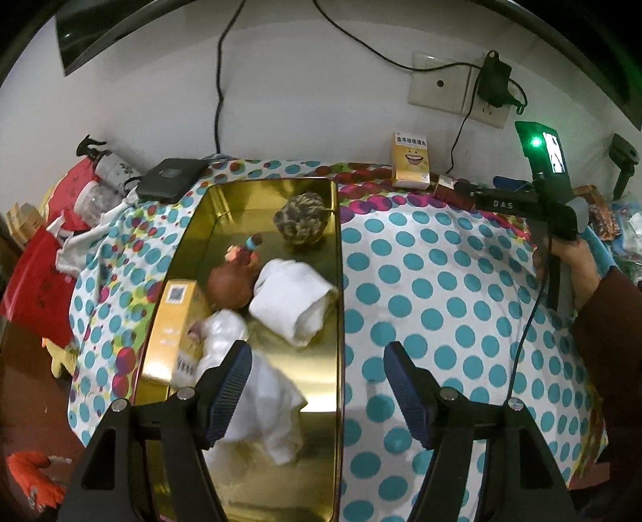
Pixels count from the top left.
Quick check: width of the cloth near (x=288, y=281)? 0.063 m
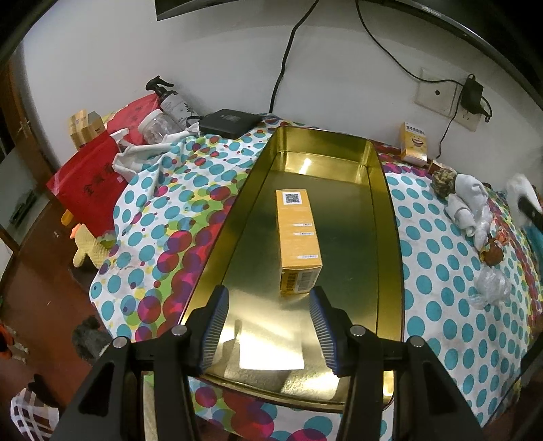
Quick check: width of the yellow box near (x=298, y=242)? 0.029 m
